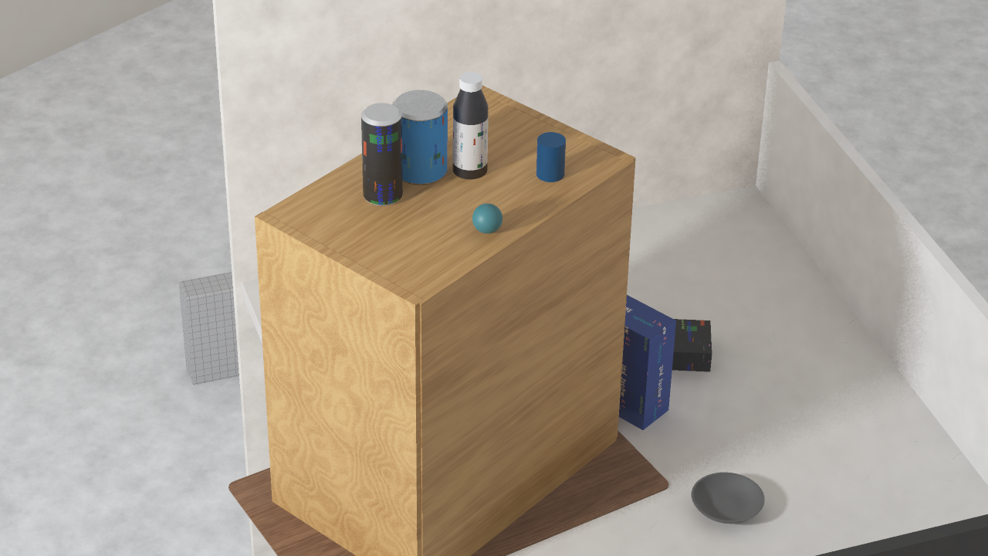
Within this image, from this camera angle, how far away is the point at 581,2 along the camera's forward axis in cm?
349.8

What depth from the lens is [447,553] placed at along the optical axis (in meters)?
3.03

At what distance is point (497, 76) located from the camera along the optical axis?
138.86 inches

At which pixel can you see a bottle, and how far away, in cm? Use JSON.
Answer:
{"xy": [470, 128], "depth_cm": 289.2}

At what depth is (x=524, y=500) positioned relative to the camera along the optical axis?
123.67 inches

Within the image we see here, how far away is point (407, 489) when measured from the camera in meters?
2.92

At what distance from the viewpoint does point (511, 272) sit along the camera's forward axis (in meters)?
2.85

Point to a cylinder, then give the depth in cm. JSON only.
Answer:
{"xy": [550, 157], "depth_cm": 291.4}

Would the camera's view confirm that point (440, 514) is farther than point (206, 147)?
No

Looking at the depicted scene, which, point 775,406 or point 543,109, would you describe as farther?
point 543,109

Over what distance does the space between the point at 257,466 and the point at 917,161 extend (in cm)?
220.9

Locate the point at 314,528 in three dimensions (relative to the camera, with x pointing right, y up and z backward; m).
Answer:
(-0.259, -0.361, -3.123)

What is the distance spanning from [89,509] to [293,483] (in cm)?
133.4

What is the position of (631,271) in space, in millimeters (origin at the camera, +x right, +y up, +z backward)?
(231, 11, -3639)

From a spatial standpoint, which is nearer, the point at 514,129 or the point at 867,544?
the point at 867,544

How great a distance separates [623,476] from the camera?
322.5cm

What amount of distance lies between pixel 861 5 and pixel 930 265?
112.05 inches

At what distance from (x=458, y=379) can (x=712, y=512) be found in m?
0.52

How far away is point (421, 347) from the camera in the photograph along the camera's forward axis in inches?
108.64
